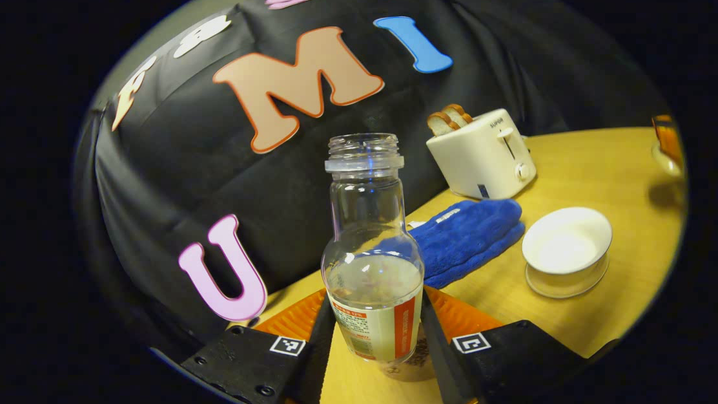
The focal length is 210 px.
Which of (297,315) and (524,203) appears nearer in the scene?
(297,315)

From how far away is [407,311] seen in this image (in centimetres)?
9.3

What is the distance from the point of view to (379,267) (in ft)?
0.304

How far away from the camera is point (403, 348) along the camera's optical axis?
10.5cm

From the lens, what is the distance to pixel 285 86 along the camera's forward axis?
0.409m

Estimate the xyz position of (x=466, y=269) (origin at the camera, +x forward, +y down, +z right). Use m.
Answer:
(0.208, 0.092, 0.125)

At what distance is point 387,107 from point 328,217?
33.7 centimetres

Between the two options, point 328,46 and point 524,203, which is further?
point 328,46

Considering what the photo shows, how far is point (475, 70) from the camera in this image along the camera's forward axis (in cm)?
44.4

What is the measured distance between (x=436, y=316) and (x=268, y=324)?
0.297 ft

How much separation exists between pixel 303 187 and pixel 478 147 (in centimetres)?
37.3

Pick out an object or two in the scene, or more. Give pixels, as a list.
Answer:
- white teacup (566,249)

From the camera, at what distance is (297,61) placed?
397 mm

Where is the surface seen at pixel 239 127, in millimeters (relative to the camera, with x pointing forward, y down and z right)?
(413, -201, -293)

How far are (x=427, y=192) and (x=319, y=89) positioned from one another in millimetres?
399

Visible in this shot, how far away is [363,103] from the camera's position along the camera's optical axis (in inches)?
17.62

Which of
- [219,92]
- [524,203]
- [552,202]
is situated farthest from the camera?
[219,92]

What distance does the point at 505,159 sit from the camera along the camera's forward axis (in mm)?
267
